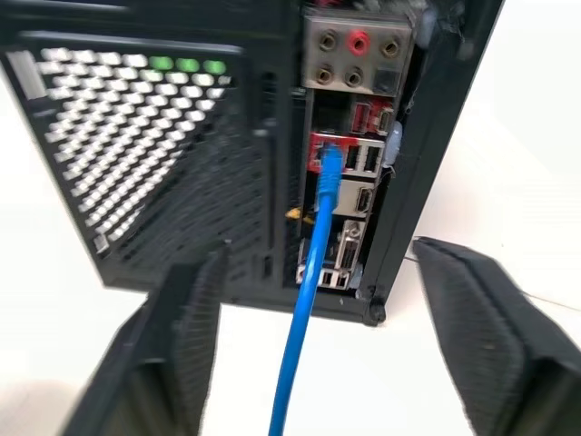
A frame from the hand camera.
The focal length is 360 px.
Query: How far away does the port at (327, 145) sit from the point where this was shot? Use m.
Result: Estimated at 0.16 m.
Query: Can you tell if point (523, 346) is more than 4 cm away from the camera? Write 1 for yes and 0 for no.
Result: 1
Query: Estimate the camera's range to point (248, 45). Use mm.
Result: About 134 mm.
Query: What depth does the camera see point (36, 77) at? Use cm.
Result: It's about 15 cm away.
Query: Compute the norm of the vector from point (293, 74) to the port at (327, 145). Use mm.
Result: 35 mm or so.
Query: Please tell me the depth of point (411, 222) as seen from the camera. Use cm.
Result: 18 cm from the camera.
